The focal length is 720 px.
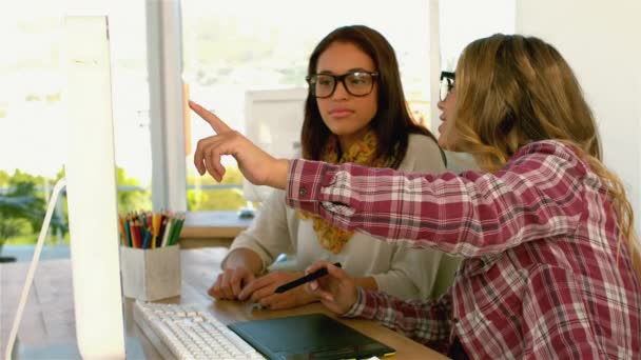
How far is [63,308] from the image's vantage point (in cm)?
152

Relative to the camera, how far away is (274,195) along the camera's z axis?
1.94 metres

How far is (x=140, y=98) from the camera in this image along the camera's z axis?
13.4ft

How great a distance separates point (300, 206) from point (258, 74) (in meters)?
3.30

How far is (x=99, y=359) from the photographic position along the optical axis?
2.52 ft

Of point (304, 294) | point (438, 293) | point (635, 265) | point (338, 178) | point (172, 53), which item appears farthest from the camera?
point (172, 53)

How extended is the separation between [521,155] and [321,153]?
2.83ft

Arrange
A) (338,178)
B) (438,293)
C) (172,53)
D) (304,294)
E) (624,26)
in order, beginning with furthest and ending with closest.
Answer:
(172,53), (624,26), (438,293), (304,294), (338,178)

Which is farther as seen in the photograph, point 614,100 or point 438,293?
point 614,100

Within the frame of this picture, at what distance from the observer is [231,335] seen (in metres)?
1.15

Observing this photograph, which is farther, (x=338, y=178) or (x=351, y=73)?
(x=351, y=73)

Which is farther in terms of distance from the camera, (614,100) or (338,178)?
(614,100)

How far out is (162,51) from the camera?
4.04 meters

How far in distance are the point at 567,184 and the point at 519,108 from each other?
0.20 m

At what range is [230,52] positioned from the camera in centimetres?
418

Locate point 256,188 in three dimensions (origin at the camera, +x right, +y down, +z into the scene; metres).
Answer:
(-0.25, 0.03, 2.76)

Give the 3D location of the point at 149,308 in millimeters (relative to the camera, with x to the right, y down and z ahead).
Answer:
(-320, 241, 1339)

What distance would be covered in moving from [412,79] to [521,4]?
42.2 inches

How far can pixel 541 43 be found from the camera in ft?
3.95

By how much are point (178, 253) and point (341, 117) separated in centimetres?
50

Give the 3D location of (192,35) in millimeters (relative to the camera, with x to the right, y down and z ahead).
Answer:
(-739, -837, 4141)

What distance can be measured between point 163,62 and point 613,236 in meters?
3.33

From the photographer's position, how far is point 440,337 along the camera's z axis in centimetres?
140
